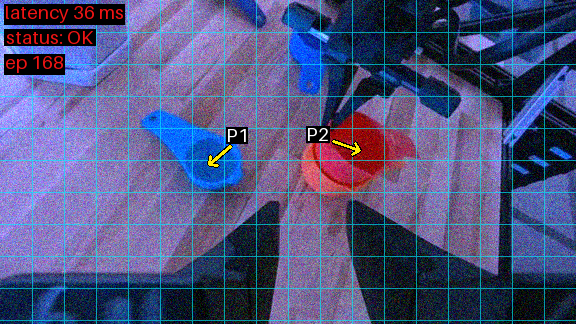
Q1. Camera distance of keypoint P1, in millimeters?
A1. about 342 mm

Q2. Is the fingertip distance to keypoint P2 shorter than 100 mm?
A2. no

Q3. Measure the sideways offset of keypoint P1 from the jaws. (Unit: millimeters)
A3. 106 mm to the left

